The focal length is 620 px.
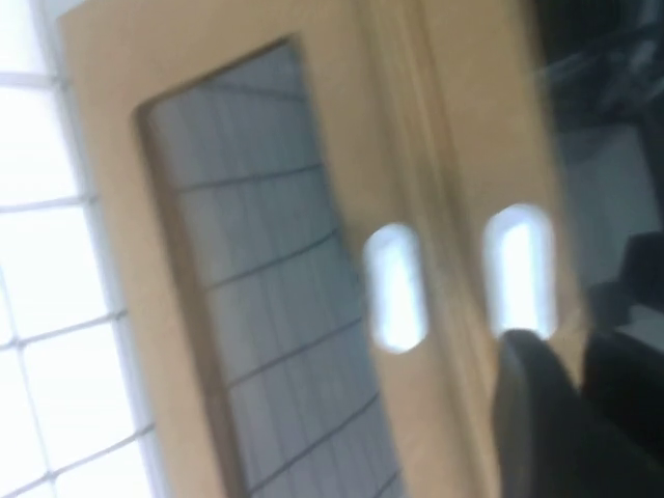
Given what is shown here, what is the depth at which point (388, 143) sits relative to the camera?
0.20m

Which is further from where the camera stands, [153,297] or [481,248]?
[153,297]

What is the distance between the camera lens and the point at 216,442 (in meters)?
0.25

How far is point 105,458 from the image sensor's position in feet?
0.83

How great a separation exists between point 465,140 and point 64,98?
0.18 metres

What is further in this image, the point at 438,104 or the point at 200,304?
the point at 200,304

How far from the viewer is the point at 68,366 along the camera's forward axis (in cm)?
25.1

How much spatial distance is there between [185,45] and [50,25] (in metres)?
0.09

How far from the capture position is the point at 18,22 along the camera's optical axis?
27.0 centimetres

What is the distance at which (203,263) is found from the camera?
0.25 m

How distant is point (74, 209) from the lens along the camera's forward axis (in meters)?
0.27

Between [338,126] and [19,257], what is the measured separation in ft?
0.45

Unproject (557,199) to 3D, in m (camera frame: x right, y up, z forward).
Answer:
(0.067, 0.016, 0.179)

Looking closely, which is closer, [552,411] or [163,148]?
[552,411]

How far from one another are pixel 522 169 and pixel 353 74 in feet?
0.20

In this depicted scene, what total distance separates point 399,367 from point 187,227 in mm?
106

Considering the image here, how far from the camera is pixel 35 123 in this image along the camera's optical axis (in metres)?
0.27

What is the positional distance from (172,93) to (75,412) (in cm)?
13.1

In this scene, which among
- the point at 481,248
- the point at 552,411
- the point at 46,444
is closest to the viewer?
the point at 552,411

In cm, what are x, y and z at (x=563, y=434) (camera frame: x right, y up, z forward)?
(3.0, -2.3, 8.0)

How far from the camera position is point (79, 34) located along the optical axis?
26.8 centimetres

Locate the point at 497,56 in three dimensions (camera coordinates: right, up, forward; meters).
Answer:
(0.051, 0.058, 0.184)

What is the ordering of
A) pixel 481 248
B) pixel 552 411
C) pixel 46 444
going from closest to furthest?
pixel 552 411 < pixel 481 248 < pixel 46 444
